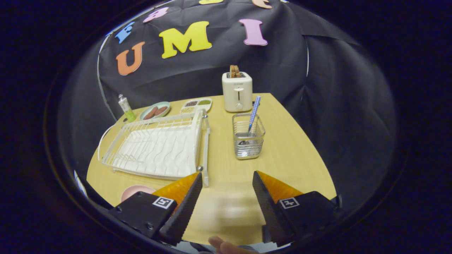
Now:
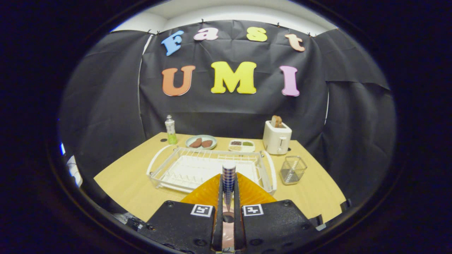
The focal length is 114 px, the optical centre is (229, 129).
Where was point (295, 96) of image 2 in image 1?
[261, 45]
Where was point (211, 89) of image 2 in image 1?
[162, 55]
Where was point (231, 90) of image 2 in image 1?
[183, 50]
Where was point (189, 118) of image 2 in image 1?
[146, 89]
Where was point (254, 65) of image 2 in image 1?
[206, 22]
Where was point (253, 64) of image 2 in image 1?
[205, 22]
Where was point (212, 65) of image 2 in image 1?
[160, 34]
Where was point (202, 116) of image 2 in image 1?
[158, 84]
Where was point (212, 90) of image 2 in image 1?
[163, 56]
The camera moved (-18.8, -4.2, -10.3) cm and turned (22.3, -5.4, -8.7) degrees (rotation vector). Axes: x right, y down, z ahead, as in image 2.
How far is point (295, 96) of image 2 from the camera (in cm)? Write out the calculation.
Match in image 1: (261, 45)
Lens distortion: too large to triangulate
Depth by eye: about 79.4 cm
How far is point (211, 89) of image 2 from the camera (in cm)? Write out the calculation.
Match in image 1: (162, 55)
Lens distortion: too large to triangulate
Depth by eye: about 82.6 cm
